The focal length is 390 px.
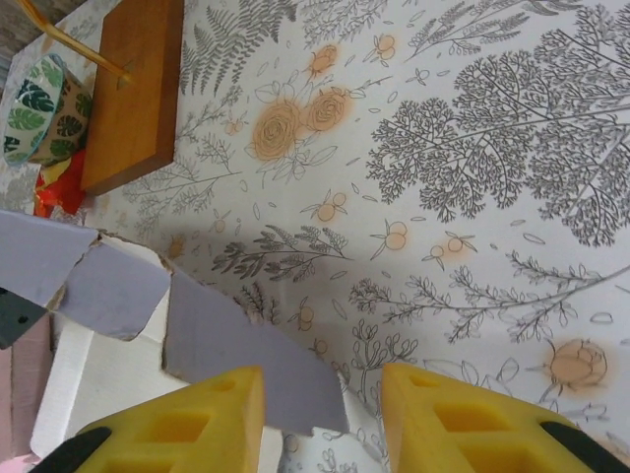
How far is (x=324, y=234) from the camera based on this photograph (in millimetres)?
225

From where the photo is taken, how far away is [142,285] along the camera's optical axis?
11.6 cm

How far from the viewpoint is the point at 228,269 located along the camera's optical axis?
26.3cm

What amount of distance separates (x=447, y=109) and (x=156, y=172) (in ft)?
0.823

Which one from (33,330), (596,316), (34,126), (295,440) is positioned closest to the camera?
(596,316)

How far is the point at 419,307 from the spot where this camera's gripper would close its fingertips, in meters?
0.104

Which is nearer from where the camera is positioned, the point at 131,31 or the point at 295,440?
the point at 295,440

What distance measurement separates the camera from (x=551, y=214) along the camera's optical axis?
0.163 metres

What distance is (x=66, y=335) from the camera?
14.00 inches

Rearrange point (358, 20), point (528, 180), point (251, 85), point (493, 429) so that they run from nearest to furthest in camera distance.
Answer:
point (493, 429) < point (528, 180) < point (358, 20) < point (251, 85)

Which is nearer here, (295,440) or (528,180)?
(528,180)

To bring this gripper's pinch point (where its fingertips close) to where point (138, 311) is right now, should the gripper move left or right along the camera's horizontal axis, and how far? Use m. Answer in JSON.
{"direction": "left", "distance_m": 0.055}

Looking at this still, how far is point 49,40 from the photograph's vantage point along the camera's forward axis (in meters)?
0.570

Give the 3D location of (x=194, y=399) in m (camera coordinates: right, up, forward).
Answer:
(-0.024, -0.031, 0.073)

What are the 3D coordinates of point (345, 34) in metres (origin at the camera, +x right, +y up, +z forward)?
(0.018, 0.131, 0.249)

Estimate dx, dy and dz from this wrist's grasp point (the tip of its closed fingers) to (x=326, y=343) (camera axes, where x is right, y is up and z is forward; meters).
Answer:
(0.003, -0.023, 0.116)

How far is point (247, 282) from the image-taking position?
0.822 ft

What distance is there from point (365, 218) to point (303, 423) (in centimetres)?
10.8

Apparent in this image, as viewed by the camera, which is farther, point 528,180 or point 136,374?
point 136,374

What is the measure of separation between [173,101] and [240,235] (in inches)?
6.18

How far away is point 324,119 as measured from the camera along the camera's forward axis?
24.3cm

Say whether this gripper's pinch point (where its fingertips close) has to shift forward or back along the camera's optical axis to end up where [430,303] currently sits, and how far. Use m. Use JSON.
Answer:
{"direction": "forward", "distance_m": 0.090}

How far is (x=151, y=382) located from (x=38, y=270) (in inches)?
7.55

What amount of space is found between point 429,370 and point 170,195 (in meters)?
0.243

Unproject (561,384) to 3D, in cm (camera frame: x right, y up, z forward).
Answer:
(9.5, -5.8, 14.9)

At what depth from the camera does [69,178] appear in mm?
373

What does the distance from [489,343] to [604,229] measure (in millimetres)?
65
